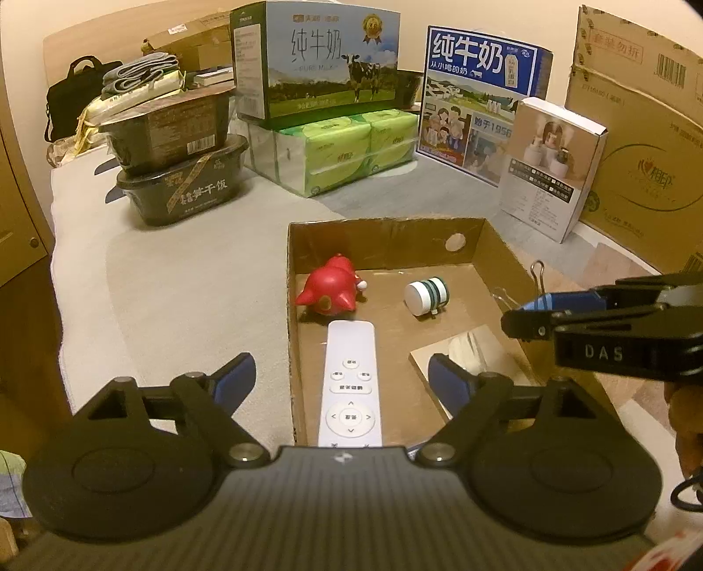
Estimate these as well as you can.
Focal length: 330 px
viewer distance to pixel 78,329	276 mm
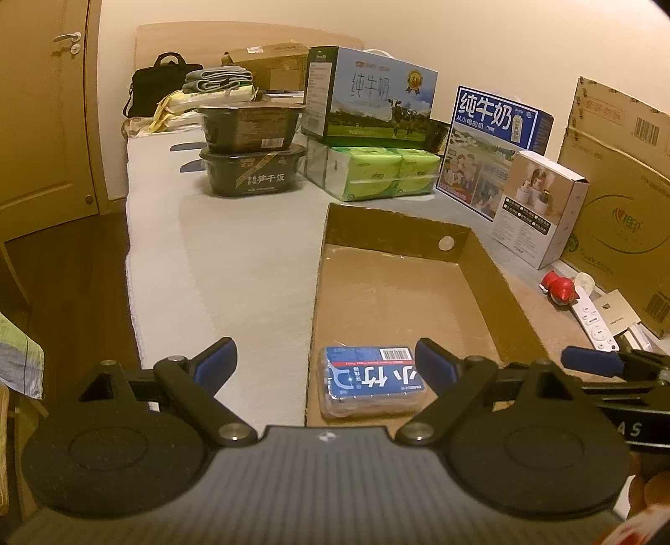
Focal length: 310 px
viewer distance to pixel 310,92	571 mm
